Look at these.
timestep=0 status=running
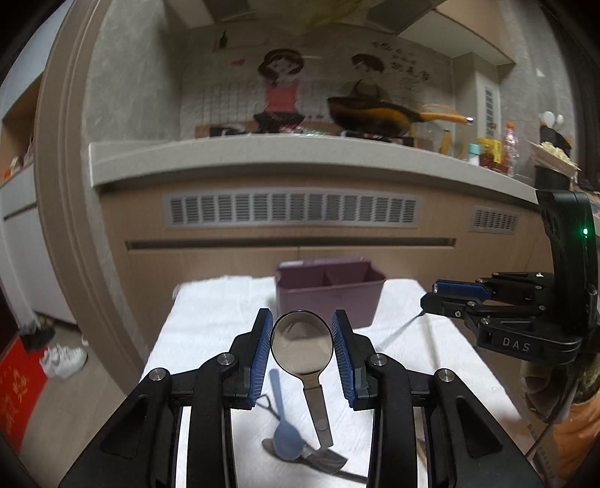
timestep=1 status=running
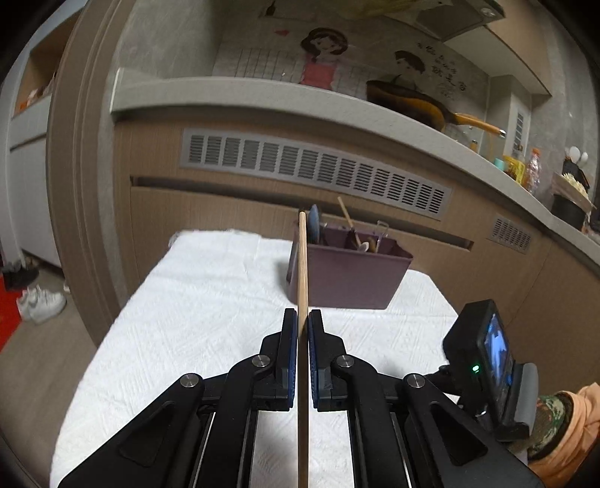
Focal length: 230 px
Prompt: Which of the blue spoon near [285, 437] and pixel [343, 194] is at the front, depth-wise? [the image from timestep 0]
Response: The blue spoon near [285, 437]

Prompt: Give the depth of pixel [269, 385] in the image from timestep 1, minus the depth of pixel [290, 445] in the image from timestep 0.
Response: -5.3in

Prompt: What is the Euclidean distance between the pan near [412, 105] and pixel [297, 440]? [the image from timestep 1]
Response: 30.3in

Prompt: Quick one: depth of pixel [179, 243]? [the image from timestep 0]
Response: 19.0in

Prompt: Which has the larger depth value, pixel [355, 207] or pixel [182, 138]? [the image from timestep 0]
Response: Pixel [182, 138]

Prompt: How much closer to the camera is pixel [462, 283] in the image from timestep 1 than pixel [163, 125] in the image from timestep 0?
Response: 4.3in

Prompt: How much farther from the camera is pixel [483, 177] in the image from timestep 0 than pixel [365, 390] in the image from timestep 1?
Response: 14.9in

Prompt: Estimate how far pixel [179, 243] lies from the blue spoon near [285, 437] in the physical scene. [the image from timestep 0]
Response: 17.7in

